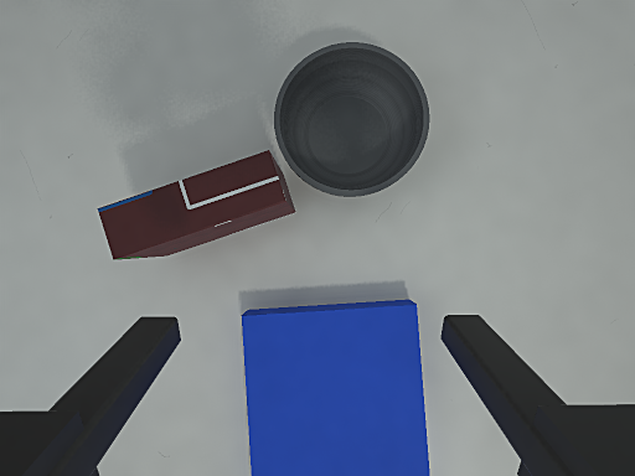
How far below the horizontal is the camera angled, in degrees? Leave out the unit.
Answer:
88
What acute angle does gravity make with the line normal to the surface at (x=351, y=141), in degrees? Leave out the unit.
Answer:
0
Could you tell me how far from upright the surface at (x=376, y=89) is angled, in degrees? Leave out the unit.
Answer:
50
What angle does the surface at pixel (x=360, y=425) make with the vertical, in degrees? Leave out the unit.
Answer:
90
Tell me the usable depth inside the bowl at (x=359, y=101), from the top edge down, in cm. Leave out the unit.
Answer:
2.5
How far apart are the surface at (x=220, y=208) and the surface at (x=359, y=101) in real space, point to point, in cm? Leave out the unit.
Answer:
11.7
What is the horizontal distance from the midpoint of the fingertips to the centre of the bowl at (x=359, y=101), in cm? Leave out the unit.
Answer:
10.3
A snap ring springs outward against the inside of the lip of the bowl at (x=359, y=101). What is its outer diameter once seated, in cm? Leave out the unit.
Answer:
8.2
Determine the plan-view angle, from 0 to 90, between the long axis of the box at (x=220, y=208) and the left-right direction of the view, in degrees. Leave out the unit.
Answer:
19
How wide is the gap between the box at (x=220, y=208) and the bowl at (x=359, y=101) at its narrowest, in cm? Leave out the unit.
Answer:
0.5
